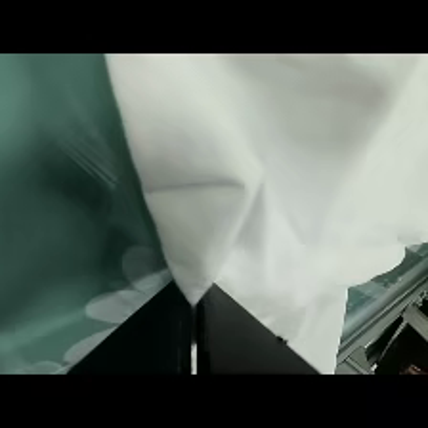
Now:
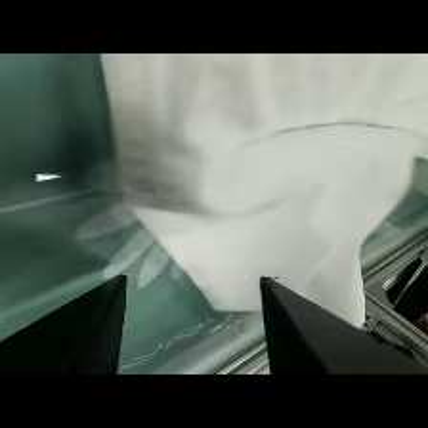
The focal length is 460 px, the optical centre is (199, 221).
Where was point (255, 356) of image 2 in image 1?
out of view
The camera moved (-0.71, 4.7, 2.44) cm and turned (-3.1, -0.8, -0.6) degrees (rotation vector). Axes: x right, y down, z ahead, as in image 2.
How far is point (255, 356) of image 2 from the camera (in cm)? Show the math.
Match in image 1: out of view, so can't triangulate
Estimated depth ≈ 35.5 cm
